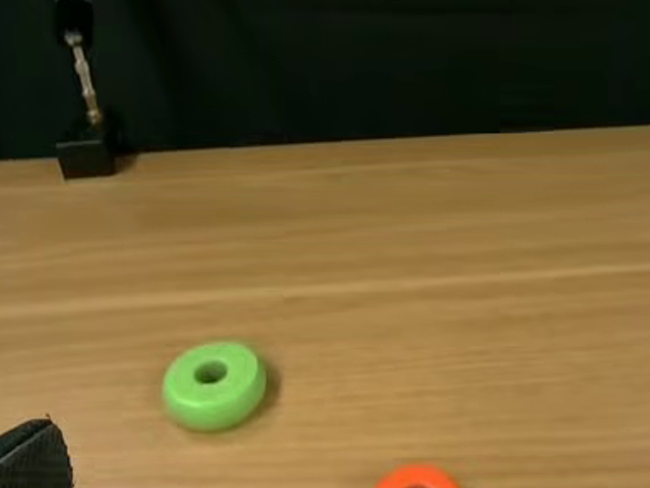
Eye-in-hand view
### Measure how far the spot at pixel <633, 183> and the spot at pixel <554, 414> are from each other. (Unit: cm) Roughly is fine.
27

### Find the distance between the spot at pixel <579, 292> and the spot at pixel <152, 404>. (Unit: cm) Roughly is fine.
26

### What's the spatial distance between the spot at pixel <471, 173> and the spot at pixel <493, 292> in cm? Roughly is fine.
17

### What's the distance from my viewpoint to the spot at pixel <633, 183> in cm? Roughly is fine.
52

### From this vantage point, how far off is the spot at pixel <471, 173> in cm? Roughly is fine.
56

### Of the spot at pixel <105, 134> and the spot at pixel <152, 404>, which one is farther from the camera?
spot at pixel <105, 134>

